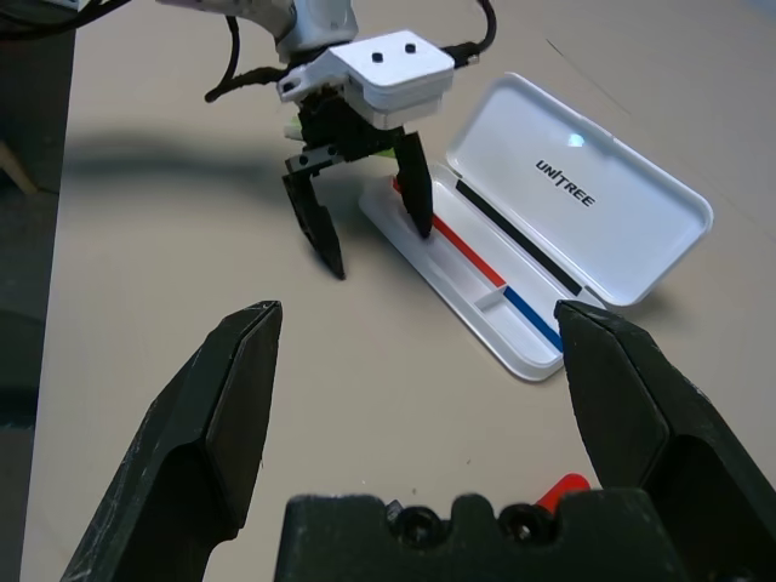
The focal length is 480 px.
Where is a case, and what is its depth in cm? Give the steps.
Location: (551, 211)
Edges: (463, 128), (625, 305)
Size in pixels = √((625 − 463)² + (305 − 128)²) = 240 px
True size ≈ 18.7 cm
Depth = focal length × true size / size in pixels = 480 × 18.7 / 240 = 37.4 cm
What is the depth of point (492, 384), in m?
0.285
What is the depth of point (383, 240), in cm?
35.2
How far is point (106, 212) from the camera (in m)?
0.318
